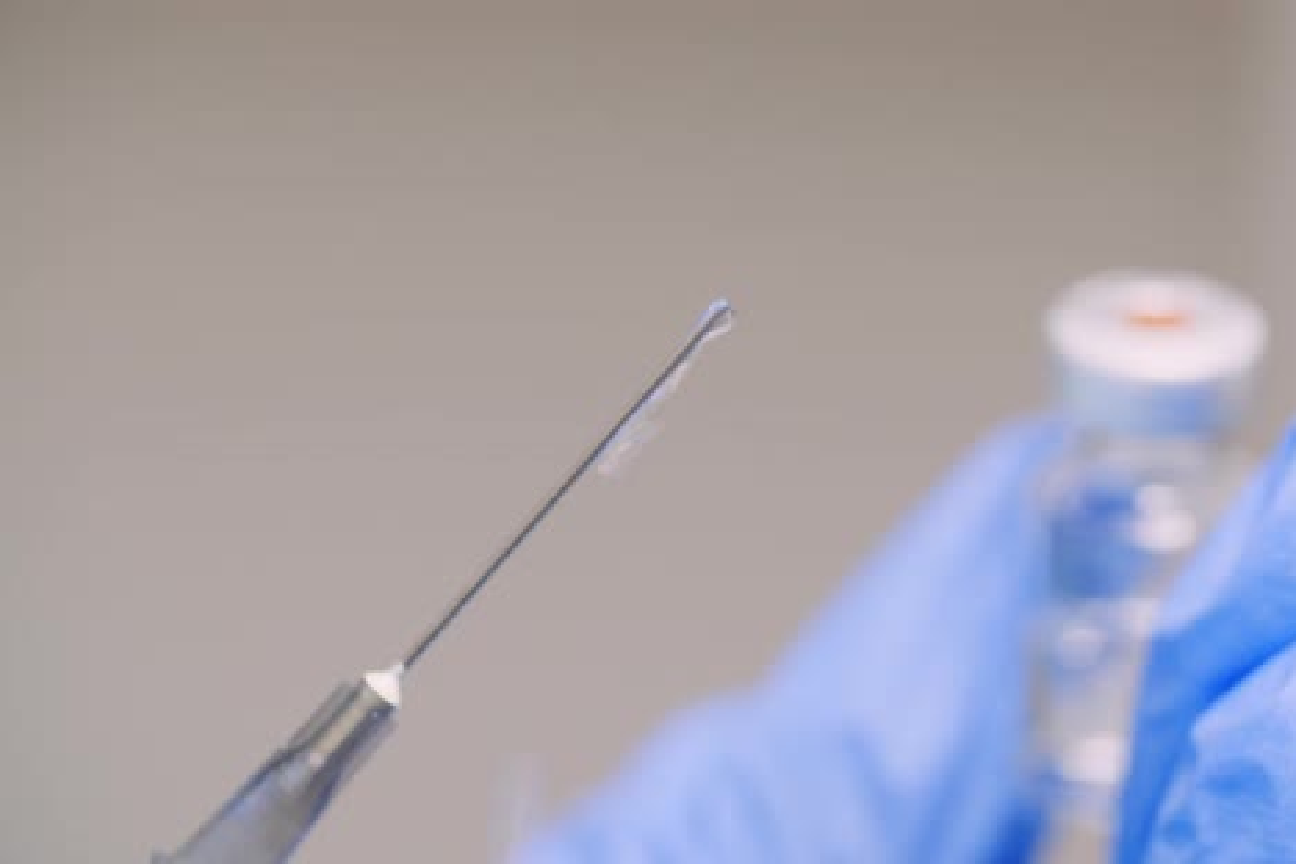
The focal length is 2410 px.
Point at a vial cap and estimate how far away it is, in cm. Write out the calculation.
Pixel: (1153, 353)
Endpoints: (1050, 347), (1258, 358)
Span in pixels = sqrt((1258 - 1050)^2 + (358 - 347)^2) = 208 px
Physical span: about 1.4 cm
Depth = focal length * physical span / span in pixels = 2410 * 1.4 / 208 = 16.2 cm
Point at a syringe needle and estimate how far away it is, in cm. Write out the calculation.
Pixel: (594, 458)
Endpoints: (402, 671), (732, 308)
Span in pixels = sqrt((732 - 402)^2 + (671 - 308)^2) = 491 px
Physical span: about 2.4 cm
Depth = focal length * physical span / span in pixels = 2410 * 2.4 / 491 = 11.8 cm
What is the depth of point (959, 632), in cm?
17.2
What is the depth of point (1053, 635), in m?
0.181
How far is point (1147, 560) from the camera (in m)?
0.181
